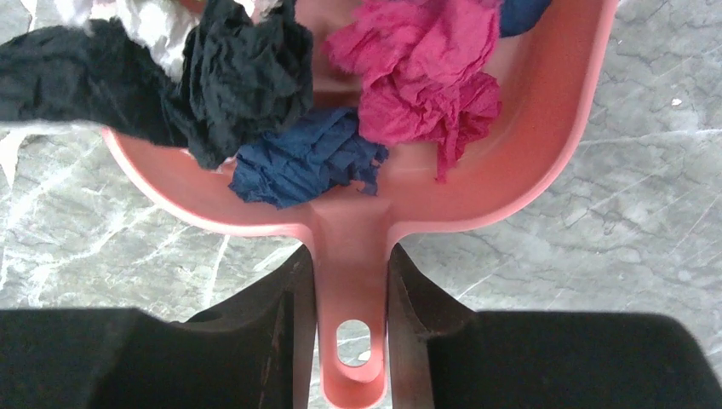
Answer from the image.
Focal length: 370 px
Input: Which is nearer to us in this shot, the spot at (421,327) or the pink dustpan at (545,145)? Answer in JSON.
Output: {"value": "spot at (421,327)"}
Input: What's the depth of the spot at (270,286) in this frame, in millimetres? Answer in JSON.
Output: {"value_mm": 95}
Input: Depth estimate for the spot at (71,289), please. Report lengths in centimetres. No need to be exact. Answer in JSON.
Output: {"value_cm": 16}
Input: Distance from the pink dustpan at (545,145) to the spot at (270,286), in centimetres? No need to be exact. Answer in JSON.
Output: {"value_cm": 9}
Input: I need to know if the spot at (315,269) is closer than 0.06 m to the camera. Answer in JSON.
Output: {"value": false}
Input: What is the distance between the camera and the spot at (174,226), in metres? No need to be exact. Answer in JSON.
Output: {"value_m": 0.15}
